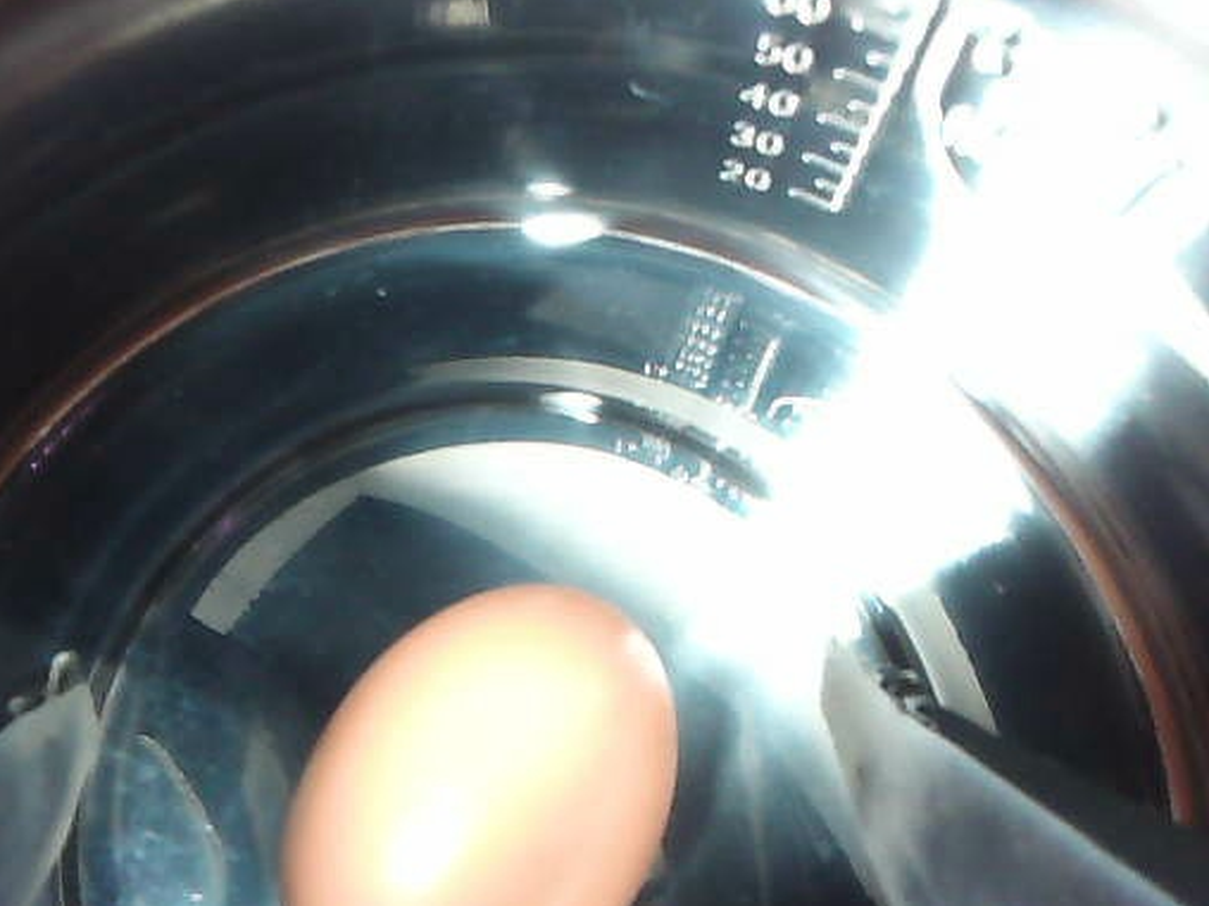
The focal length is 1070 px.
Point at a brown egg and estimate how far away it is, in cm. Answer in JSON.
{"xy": [486, 804], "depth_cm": 11.2}
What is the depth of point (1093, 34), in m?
0.097
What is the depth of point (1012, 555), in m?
0.143
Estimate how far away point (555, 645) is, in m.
0.121
